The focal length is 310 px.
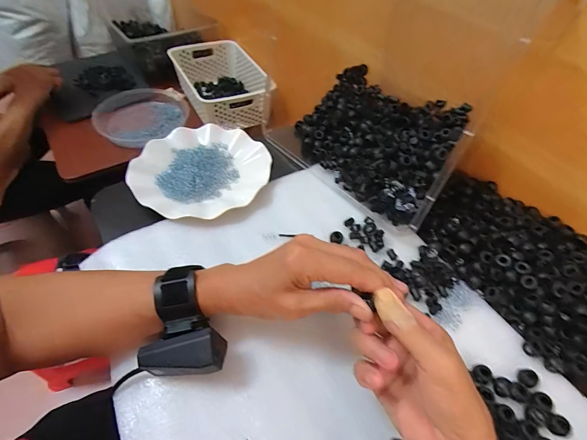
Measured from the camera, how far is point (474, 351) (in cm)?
31.4

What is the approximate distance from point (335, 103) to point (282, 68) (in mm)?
923

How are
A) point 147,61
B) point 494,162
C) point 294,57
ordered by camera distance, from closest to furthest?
point 494,162 < point 147,61 < point 294,57

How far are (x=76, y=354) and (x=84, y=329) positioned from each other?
26 mm

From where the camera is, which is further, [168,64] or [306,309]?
[168,64]

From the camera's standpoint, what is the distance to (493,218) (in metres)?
0.419

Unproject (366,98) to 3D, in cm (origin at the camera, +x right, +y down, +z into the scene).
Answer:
(11.9, -19.8, 50.4)

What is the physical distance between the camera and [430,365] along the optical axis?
216 millimetres

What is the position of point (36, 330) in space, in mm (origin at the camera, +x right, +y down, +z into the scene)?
(-230, 99, 277)

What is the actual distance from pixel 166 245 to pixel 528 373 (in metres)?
0.413

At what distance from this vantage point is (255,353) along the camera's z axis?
0.977 ft

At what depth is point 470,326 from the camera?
32.9 centimetres

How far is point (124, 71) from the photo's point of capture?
991mm

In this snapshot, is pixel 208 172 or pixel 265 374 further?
pixel 208 172

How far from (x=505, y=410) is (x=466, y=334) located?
0.070 m

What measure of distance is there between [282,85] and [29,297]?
1.285m

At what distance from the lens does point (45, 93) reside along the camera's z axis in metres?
0.882

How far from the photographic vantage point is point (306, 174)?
462mm

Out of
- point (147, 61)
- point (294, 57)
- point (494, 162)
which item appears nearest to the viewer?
point (494, 162)

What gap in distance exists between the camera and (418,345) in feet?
0.725

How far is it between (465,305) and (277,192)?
0.883ft

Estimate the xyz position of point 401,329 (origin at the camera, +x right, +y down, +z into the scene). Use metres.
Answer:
(0.079, 0.080, 0.226)

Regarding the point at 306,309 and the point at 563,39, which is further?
the point at 563,39
